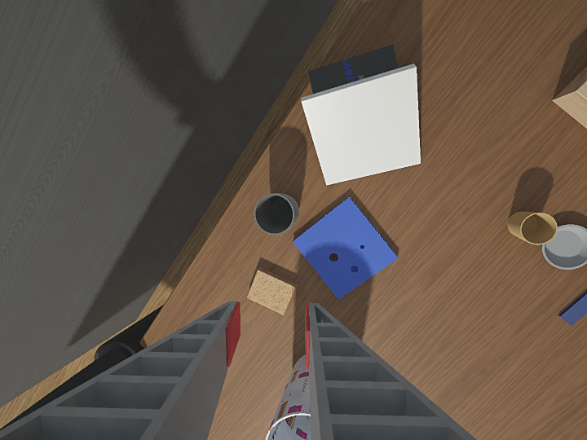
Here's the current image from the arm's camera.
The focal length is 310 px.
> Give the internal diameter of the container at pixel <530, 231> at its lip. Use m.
0.032 m
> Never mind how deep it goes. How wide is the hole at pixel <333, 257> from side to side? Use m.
0.012 m
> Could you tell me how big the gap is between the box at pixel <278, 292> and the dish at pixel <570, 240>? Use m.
0.294 m
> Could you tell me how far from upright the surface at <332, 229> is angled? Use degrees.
90 degrees
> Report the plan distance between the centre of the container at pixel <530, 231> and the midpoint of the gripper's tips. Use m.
0.222 m
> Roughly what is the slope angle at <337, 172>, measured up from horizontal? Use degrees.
37 degrees
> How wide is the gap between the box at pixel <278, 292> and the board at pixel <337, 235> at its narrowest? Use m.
0.035 m
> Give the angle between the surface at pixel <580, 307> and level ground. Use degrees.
1 degree
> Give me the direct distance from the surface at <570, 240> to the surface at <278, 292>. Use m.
0.352 m
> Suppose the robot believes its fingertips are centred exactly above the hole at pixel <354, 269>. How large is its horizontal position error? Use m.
0.067 m
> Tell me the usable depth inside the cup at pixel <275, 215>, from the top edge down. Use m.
0.052 m
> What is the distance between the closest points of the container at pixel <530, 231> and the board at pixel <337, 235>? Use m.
0.128 m
